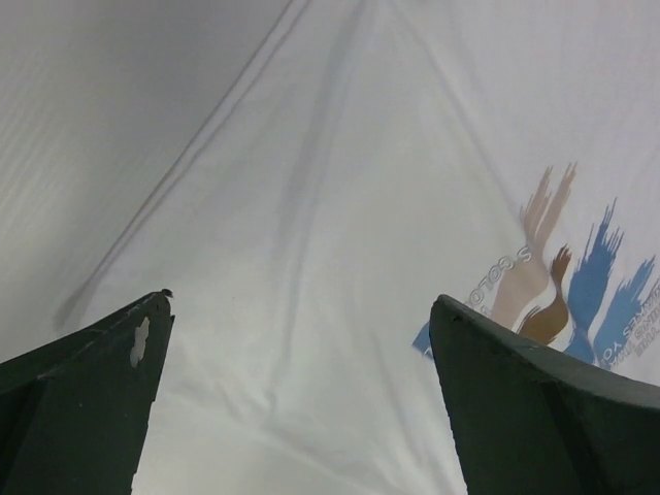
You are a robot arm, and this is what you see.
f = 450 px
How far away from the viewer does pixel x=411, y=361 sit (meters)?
0.362 m.
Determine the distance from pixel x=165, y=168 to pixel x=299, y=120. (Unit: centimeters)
8.7 cm.
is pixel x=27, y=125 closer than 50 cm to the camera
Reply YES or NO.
YES.
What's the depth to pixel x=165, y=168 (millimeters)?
255 mm.
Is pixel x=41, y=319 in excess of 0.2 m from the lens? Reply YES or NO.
YES.
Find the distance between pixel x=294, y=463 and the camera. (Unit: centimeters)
35.2 cm.
